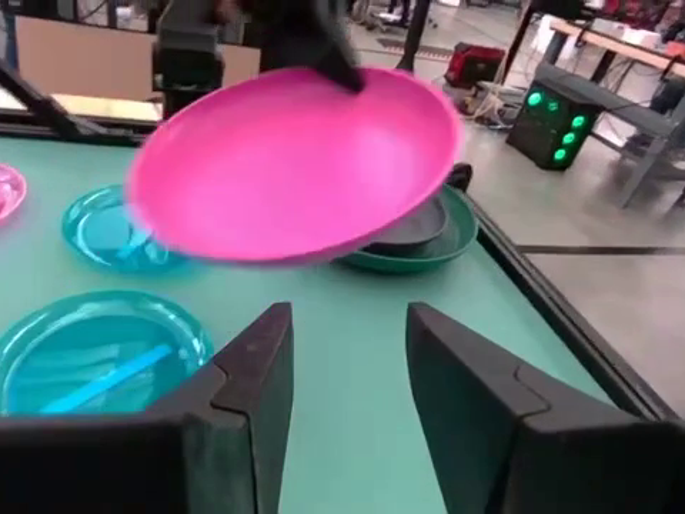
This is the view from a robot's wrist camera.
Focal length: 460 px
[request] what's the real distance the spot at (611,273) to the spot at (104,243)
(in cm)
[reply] 272.8 cm
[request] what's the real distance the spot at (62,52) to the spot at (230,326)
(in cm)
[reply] 151.1 cm
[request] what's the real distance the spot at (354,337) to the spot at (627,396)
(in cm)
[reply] 24.6 cm
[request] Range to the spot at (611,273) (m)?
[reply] 2.596 m
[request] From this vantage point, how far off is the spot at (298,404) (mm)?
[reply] 350 mm
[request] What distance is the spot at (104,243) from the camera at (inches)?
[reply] 17.1 in
